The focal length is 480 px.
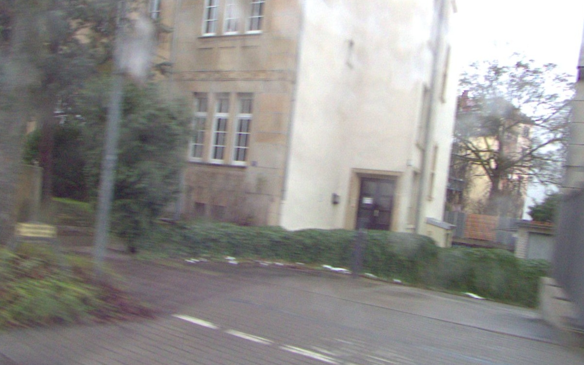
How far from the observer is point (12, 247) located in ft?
16.1

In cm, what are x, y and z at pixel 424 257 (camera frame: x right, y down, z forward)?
(388, 213, 1413)

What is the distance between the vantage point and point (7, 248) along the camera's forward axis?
5338mm

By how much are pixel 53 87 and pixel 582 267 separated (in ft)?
31.8

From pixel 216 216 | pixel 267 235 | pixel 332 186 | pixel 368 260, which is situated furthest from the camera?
pixel 332 186

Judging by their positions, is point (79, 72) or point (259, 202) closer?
point (79, 72)

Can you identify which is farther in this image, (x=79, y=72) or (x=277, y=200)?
(x=277, y=200)

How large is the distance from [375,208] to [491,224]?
573 inches

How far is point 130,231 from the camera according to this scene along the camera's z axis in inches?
344

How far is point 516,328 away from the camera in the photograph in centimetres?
664

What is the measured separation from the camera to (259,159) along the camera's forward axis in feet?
48.4

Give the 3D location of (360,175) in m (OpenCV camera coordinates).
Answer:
(2.81, -0.28, 19.76)

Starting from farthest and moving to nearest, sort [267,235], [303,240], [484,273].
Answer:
1. [484,273]
2. [303,240]
3. [267,235]

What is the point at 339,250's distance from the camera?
1198cm

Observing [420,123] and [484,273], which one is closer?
[484,273]

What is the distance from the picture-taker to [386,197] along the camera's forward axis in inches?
768

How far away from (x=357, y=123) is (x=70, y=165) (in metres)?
11.0

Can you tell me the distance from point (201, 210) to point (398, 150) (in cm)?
892

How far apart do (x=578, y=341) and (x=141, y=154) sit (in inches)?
281

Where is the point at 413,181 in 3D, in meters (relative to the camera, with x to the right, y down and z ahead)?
(5.22, -0.02, 20.84)

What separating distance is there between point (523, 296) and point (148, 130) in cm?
1501

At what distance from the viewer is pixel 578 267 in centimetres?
725

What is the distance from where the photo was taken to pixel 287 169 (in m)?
14.8
